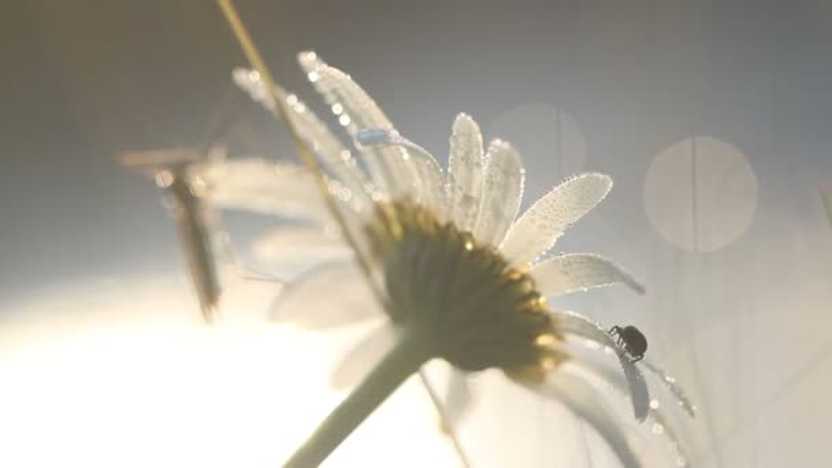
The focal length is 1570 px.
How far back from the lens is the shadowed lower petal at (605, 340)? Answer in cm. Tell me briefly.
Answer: I'd say 10.3 centimeters.
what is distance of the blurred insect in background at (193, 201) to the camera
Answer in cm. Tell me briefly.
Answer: Around 9.2 centimeters.
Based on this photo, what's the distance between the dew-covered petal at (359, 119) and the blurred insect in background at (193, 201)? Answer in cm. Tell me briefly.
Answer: I get 1.3 centimeters.
